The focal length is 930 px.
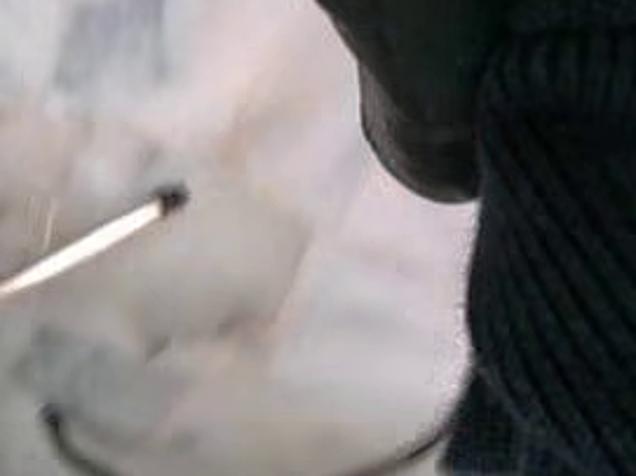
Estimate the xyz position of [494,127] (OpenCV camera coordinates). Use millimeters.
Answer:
(11, -7, 61)

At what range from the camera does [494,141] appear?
0.200 feet

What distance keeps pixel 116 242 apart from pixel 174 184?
92mm

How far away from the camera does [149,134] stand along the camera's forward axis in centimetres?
108.0

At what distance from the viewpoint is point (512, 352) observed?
58mm

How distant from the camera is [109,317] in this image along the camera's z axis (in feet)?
4.079

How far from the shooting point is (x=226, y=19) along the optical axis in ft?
3.226

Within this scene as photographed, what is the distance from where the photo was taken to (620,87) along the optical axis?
0.189 ft

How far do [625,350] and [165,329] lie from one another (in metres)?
1.195

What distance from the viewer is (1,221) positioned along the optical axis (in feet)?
3.995

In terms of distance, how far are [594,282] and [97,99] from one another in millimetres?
1066

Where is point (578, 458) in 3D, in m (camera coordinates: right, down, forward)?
(0.016, 0.014, 0.056)

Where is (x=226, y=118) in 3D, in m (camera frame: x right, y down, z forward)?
(-0.095, -0.127, 1.038)

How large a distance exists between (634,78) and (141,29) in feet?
3.290

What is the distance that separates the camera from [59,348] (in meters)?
1.305

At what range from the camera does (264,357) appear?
1.201 meters

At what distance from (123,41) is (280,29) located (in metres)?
0.176
